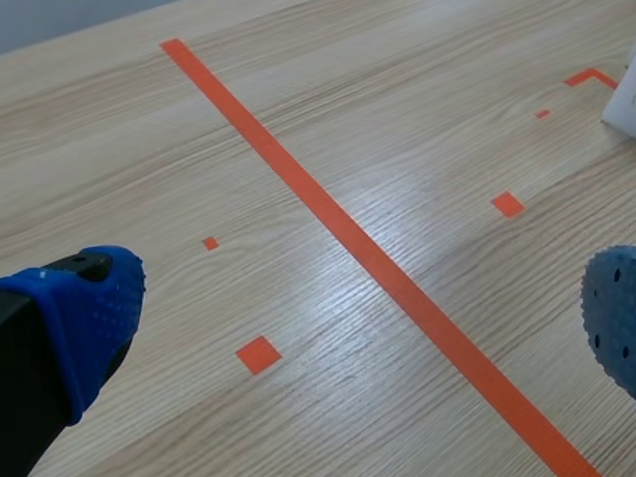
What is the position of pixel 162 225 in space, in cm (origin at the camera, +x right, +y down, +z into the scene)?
(-11.0, -0.9, 38.9)

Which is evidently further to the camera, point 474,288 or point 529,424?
point 474,288

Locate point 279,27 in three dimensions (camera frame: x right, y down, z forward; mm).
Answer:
(-38, -210, 547)

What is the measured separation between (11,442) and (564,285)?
0.36 metres

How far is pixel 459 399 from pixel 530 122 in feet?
0.89

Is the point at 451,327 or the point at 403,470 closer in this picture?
the point at 403,470

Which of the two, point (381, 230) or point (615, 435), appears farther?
point (381, 230)

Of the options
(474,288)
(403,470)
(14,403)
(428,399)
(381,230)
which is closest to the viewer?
(14,403)

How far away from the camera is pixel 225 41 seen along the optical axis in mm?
531

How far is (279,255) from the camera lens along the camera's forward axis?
376mm

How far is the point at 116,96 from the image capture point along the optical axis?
47.3 centimetres

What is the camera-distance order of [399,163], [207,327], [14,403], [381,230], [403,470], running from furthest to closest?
1. [399,163]
2. [381,230]
3. [207,327]
4. [403,470]
5. [14,403]

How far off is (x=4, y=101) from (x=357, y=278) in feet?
1.12

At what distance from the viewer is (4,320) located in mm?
80

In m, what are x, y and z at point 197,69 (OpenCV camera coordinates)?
(-0.110, -0.154, 0.502)

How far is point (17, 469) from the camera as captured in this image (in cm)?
8.3

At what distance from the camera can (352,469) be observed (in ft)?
0.95

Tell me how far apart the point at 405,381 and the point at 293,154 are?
20.3 centimetres

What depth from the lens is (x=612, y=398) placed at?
1.047 feet

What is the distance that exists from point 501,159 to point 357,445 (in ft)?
0.86

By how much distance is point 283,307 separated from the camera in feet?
1.15

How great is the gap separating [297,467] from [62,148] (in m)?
0.31

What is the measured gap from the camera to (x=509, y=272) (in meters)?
0.37
